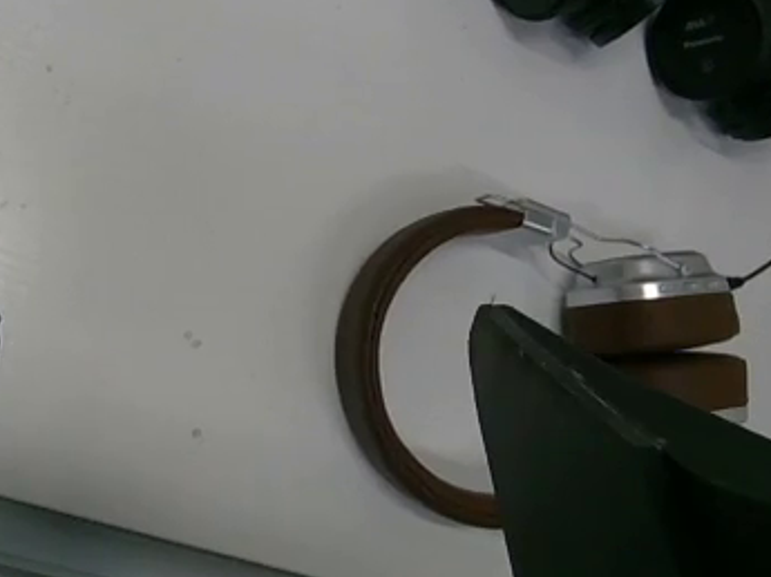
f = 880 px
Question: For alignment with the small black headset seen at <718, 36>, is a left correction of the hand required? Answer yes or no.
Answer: no

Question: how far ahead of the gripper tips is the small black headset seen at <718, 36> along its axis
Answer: approximately 301 mm

